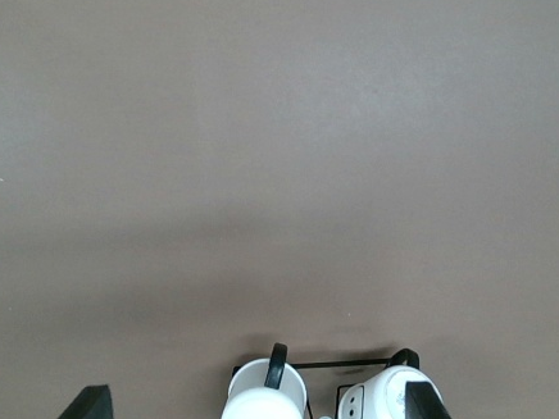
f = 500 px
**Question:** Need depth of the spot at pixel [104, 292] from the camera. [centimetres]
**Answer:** 65.2 cm

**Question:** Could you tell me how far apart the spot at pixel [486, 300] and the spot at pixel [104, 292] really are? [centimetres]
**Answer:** 49.7 cm

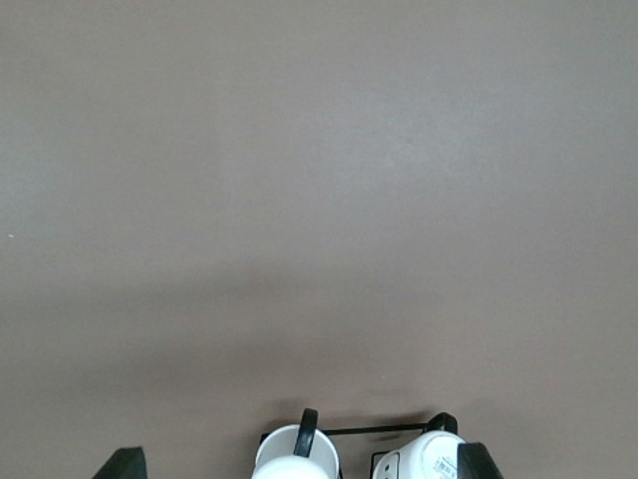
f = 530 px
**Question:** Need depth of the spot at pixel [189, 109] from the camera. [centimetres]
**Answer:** 61.7 cm

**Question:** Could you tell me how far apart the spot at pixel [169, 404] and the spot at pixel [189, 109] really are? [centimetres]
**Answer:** 35.7 cm

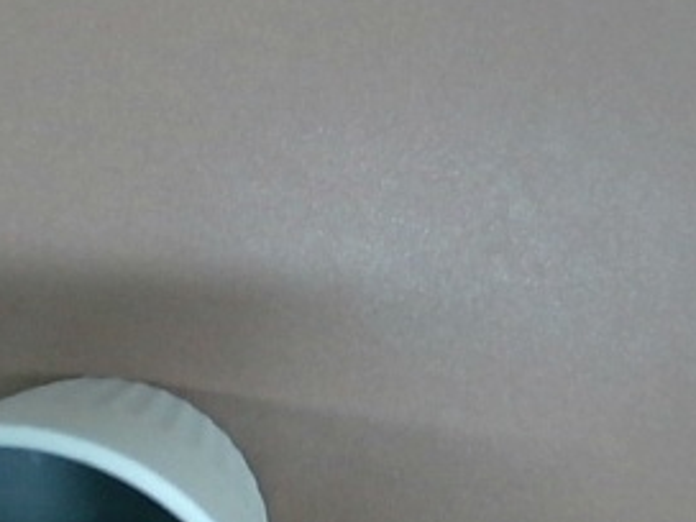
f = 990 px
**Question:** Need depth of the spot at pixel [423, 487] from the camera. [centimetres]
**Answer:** 21.8 cm

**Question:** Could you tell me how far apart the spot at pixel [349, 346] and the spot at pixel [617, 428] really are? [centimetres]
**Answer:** 6.3 cm

